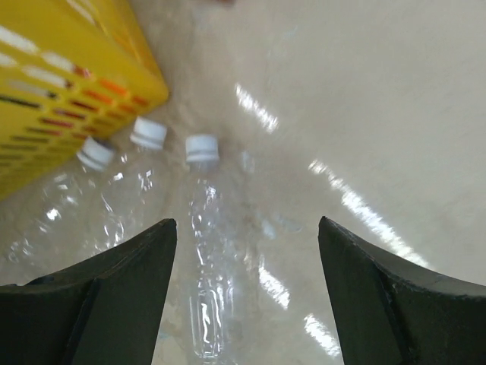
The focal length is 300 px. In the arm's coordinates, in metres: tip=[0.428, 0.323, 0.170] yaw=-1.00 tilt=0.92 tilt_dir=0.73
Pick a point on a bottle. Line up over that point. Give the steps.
Bottle: at (220, 280)
Going straight down, the gripper lands at: (278, 209)
Offset right in the picture ≈ -0.061 m
Offset up in the picture ≈ -0.076 m
Picture right, in the arm's axes = (cos(yaw), sin(yaw)) = (cos(-1.00), sin(-1.00)) = (0.540, -0.841)
Picture up, in the arm's axes = (-sin(yaw), cos(yaw)) = (0.841, 0.540)
Move = offset right * picture right + offset up * picture up = -0.061 * (0.540, -0.841) + (-0.076) * (0.841, 0.540) = (-0.097, 0.010) m
Target = tip + move = (0.428, 0.323) + (-0.097, 0.010) = (0.331, 0.333) m
Distance to move = sqrt((-0.097)^2 + 0.010^2) = 0.098 m
Lined up before moving (within 0.02 m)? 0.098 >= 0.02, so no
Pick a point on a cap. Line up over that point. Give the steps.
Cap: at (149, 133)
Going straight down, the gripper lands at: (278, 209)
Offset right in the picture ≈ -0.116 m
Offset up in the picture ≈ 0.071 m
Picture right, in the arm's axes = (cos(yaw), sin(yaw)) = (cos(-1.00), sin(-1.00)) = (0.540, -0.841)
Picture up, in the arm's axes = (-sin(yaw), cos(yaw)) = (0.841, 0.540)
Move = offset right * picture right + offset up * picture up = -0.116 * (0.540, -0.841) + 0.071 * (0.841, 0.540) = (-0.003, 0.136) m
Target = tip + move = (0.428, 0.323) + (-0.003, 0.136) = (0.425, 0.459) m
Distance to move = sqrt((-0.003)^2 + 0.136^2) = 0.136 m
Lined up before moving (within 0.02 m)? 0.136 >= 0.02, so no
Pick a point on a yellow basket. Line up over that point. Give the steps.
Yellow basket: at (80, 74)
Going straight down, the gripper lands at: (278, 209)
Offset right in the picture ≈ -0.119 m
Offset up in the picture ≈ 0.094 m
Picture right, in the arm's axes = (cos(yaw), sin(yaw)) = (cos(-1.00), sin(-1.00)) = (0.540, -0.841)
Picture up, in the arm's axes = (-sin(yaw), cos(yaw)) = (0.841, 0.540)
Move = offset right * picture right + offset up * picture up = -0.119 * (0.540, -0.841) + 0.094 * (0.841, 0.540) = (0.015, 0.151) m
Target = tip + move = (0.428, 0.323) + (0.015, 0.151) = (0.443, 0.474) m
Distance to move = sqrt(0.015^2 + 0.151^2) = 0.152 m
Lined up before moving (within 0.02 m)? 0.152 >= 0.02, so no
